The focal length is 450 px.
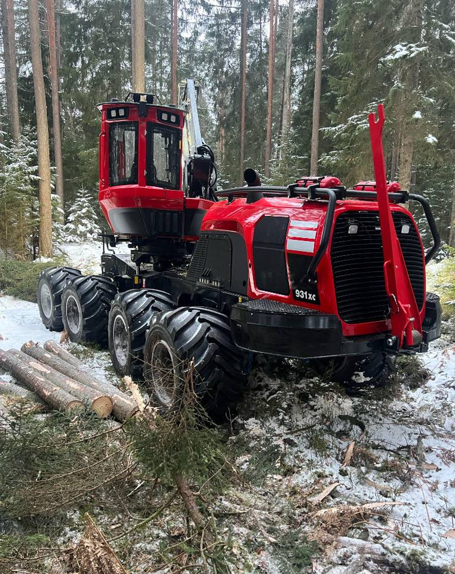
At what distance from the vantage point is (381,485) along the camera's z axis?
133 inches

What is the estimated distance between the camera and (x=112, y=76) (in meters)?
19.7

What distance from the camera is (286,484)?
3.40m

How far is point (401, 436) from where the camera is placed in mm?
4133

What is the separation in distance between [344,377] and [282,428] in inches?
48.6

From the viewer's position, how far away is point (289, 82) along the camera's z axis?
22.5 meters

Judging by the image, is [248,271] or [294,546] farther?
[248,271]

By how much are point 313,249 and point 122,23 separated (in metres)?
20.6

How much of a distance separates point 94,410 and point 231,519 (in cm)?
191

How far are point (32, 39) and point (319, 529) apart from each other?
1663cm

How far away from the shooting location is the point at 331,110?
55.5ft

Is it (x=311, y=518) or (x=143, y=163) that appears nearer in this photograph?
(x=311, y=518)

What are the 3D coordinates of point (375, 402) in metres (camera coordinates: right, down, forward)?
(1.55, 1.21, 4.66)

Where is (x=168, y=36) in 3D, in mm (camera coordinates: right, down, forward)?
(-3184, -13425, 23906)

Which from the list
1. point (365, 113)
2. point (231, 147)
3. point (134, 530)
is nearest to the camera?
point (134, 530)

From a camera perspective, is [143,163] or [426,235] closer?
[143,163]

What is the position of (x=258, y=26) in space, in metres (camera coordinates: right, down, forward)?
(1.69, -14.27, 24.48)

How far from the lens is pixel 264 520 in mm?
2959

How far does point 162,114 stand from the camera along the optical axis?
659 centimetres

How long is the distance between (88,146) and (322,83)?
10.4 m

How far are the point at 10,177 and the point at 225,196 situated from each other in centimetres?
1039

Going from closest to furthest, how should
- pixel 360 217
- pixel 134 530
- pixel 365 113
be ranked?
pixel 134 530 < pixel 360 217 < pixel 365 113

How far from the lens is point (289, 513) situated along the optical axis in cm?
304
